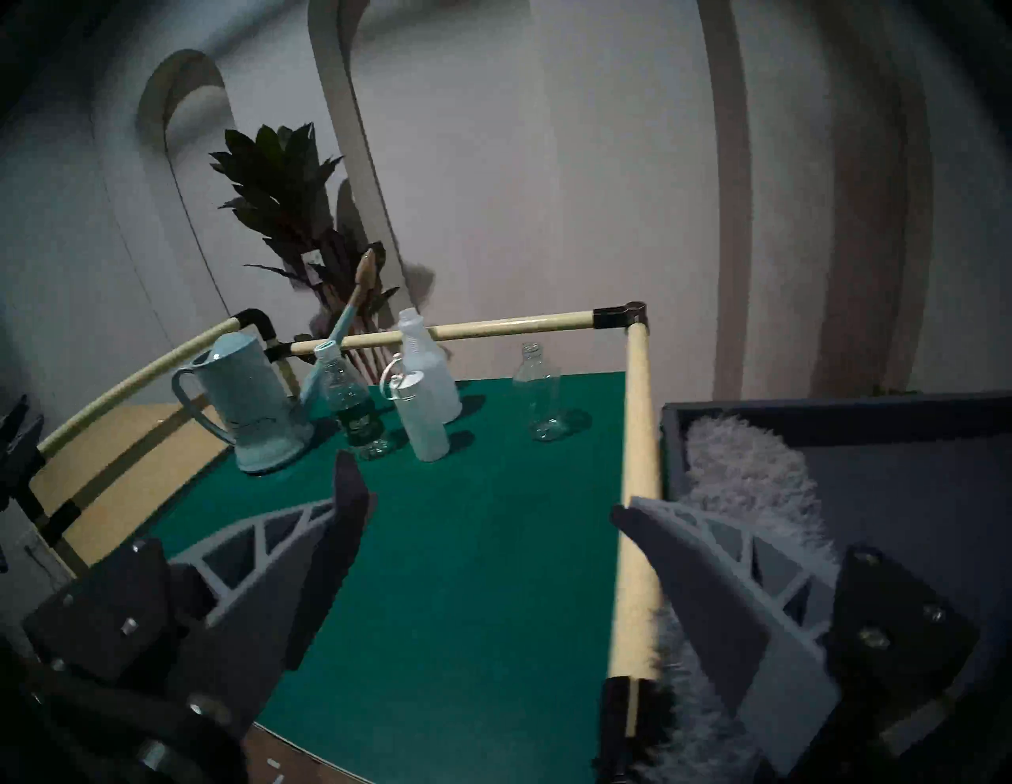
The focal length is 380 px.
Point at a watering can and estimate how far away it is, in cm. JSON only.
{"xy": [269, 431], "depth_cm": 60.3}
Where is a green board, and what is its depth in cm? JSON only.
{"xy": [455, 662], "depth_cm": 30.3}
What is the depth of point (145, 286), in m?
2.039
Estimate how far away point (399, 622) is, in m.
0.345
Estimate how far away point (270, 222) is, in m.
1.345
